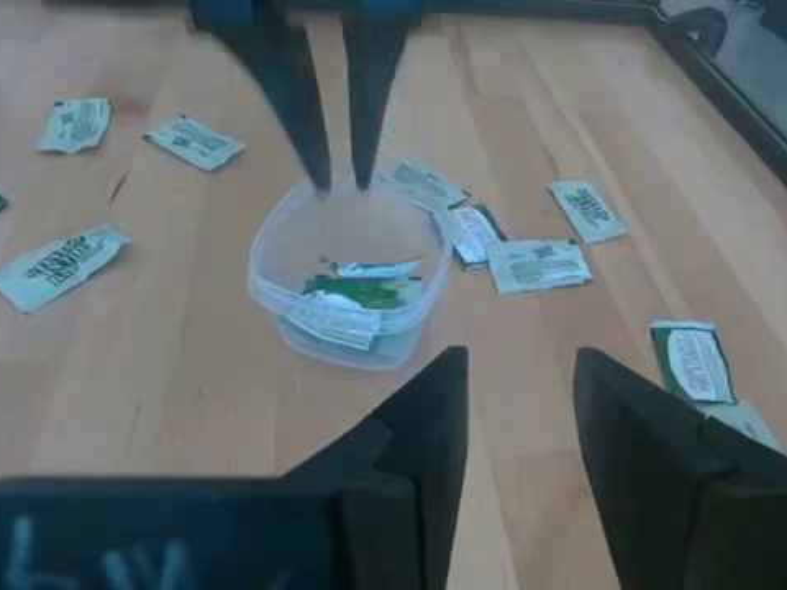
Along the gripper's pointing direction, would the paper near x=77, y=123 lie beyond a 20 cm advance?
Yes
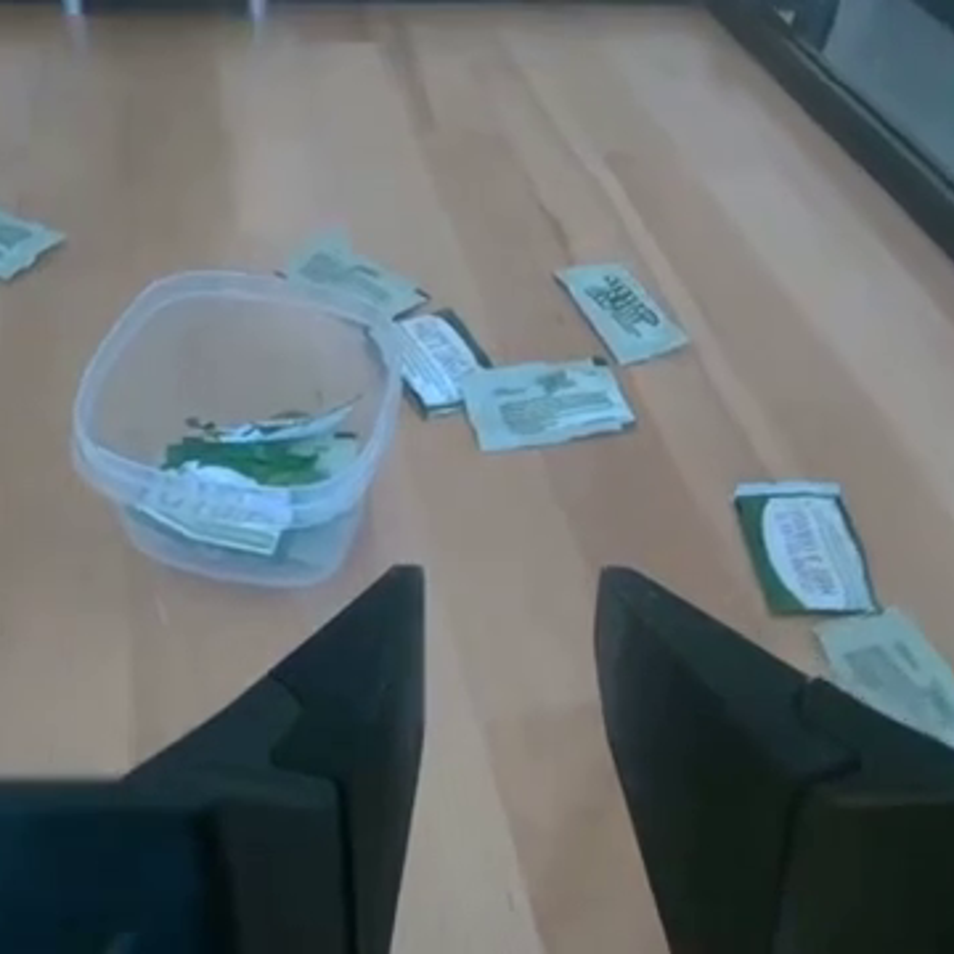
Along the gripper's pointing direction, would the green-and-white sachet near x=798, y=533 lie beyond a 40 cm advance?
No
